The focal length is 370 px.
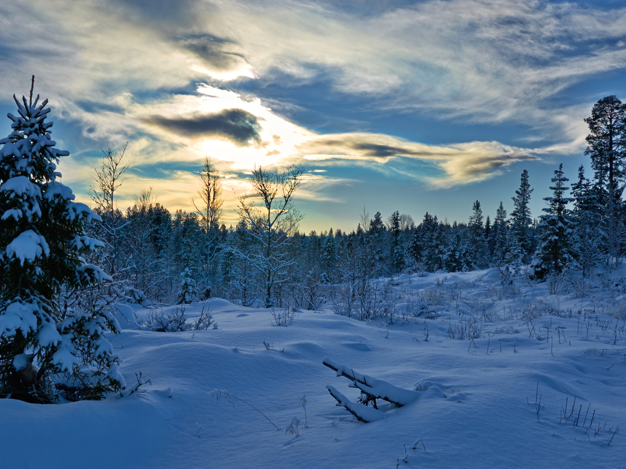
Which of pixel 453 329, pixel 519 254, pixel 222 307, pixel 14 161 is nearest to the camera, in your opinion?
pixel 14 161

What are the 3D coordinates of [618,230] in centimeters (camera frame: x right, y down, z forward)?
(2316, -29, 3125)

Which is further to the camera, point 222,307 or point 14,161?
point 222,307

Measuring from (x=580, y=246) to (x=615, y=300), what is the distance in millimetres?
14923

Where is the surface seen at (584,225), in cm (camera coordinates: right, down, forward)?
(1997, -70, 3000)

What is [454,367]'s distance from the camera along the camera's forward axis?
5.52 m

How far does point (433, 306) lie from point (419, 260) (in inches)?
1720

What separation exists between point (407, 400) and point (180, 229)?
60.0 m

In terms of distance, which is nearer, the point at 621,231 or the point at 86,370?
the point at 86,370

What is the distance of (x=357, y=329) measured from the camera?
334 inches

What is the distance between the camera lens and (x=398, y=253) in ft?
197

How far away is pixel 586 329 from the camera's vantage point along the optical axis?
8421mm

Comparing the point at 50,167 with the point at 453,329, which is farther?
the point at 453,329

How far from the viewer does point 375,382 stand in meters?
3.96

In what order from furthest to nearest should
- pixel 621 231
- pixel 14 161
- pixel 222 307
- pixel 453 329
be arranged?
pixel 621 231 > pixel 222 307 > pixel 453 329 > pixel 14 161

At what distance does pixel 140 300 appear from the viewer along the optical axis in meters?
12.1

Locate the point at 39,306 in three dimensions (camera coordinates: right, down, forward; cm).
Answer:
(-273, 72, 340)

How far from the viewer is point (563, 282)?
804 inches

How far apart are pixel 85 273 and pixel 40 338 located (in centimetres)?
76

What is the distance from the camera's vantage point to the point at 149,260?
27534 mm

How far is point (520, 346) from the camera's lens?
7218mm

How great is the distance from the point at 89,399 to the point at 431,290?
19.5 meters

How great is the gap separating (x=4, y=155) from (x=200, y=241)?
45.5 metres
